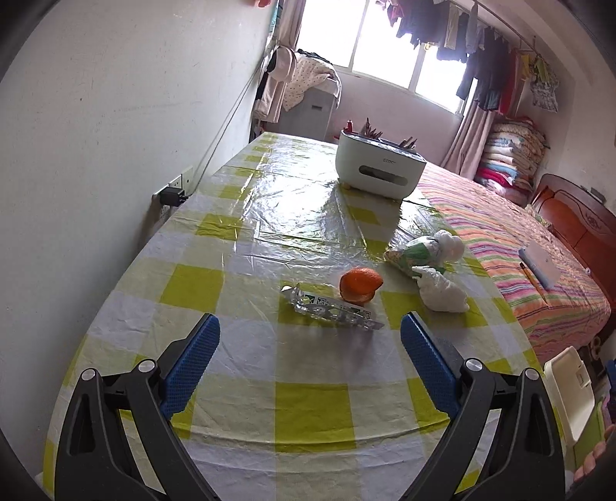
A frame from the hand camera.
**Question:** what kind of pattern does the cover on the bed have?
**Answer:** it has colourful stripes, with lots of pink and orange.

**Question:** Tell me the distance between the camera and the surface at 395,96.
**Answer:** 213.8cm.

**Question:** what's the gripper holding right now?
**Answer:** nothing, it's empty

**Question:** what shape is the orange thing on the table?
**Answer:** roundish, like a ball

**Question:** Work out which of the surface at 151,408 and the soft green wrapper at 414,256 is closer to the camera.
**Answer:** The surface at 151,408.

**Question:** Distance of the crumpled tissue at 443,291 from the lens?
**Answer:** 23.9cm.

